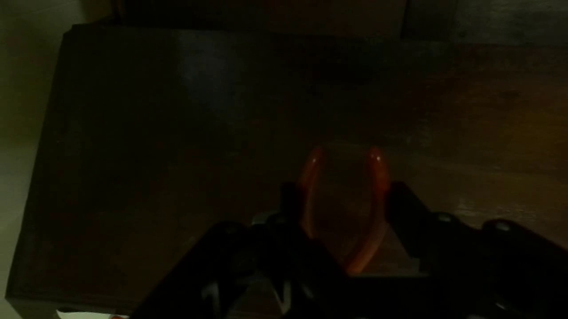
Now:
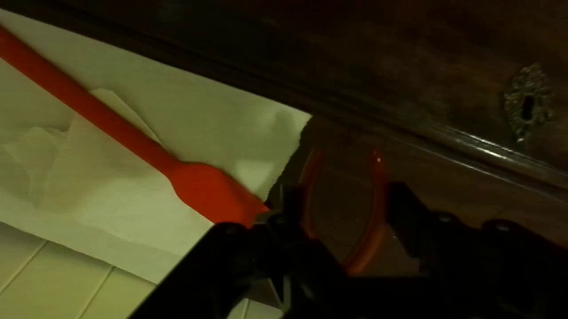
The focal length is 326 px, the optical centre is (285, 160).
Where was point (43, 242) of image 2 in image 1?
out of view
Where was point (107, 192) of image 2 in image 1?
out of view
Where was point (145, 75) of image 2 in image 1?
out of view
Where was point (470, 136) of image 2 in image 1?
out of view
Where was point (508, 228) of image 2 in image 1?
on the gripper
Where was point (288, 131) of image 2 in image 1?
out of view
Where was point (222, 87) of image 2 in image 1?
out of view
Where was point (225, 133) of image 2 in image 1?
out of view
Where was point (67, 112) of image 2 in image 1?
out of view
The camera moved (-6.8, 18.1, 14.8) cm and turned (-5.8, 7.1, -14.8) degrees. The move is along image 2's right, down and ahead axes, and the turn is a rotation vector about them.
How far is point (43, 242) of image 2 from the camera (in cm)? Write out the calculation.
In image 1: out of view, so can't triangulate
Estimated depth ≈ 37.0 cm
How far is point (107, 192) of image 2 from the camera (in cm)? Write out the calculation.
In image 1: out of view, so can't triangulate
Estimated depth ≈ 28.8 cm
